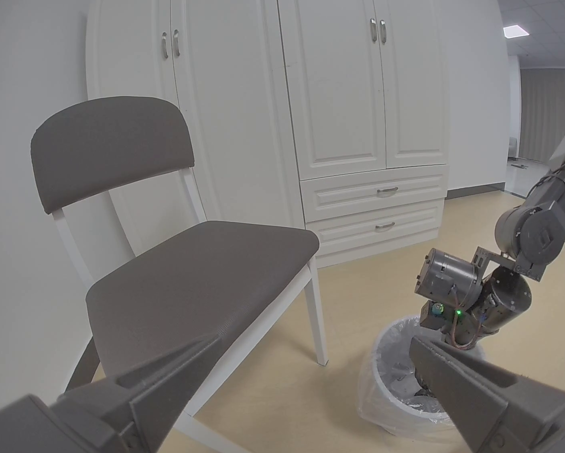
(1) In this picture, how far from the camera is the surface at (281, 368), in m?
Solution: 0.561
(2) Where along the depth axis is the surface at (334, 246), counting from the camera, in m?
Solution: 0.971
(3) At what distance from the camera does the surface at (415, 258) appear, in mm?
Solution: 915
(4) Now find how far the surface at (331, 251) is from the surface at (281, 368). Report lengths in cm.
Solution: 58.0
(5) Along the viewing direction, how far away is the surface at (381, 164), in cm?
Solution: 83.1
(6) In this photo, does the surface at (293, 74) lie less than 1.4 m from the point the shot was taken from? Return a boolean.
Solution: True
